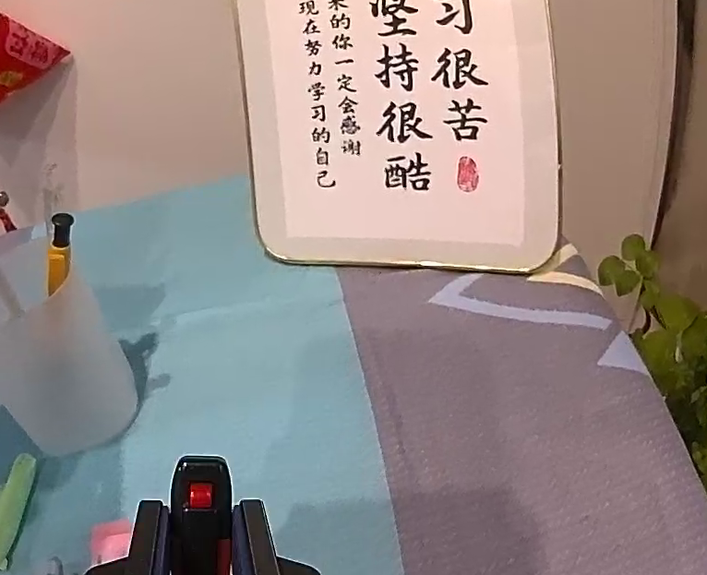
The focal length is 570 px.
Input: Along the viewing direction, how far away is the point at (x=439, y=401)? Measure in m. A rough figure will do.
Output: 0.28 m.
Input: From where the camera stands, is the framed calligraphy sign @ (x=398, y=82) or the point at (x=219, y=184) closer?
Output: The framed calligraphy sign @ (x=398, y=82).
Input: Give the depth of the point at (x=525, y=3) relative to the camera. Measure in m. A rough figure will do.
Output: 0.30 m.
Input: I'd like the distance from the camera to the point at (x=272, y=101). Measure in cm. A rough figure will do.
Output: 34 cm.
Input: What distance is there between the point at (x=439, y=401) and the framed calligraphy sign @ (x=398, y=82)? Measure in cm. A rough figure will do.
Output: 18 cm.
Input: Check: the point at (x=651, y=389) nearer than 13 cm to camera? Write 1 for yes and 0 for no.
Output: 0
